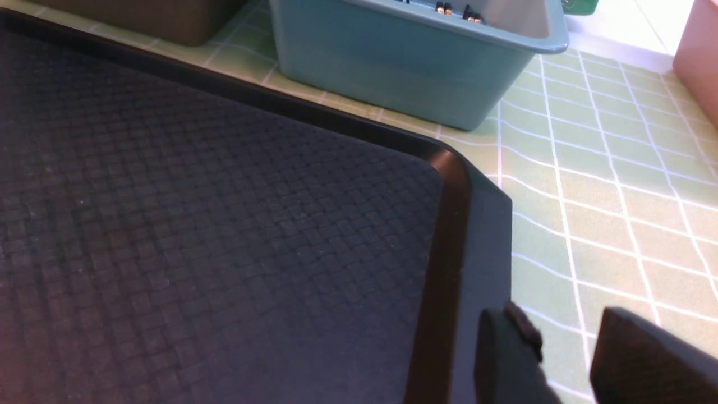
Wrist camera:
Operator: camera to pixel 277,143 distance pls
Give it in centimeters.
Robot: about 33.9 centimeters
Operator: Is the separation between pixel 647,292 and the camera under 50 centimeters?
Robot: yes
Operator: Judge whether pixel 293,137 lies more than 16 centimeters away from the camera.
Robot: yes
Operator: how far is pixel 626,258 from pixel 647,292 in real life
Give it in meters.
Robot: about 0.027 meters
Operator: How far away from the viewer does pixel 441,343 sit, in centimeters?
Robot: about 23.1 centimeters
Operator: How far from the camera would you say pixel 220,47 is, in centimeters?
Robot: about 41.8 centimeters
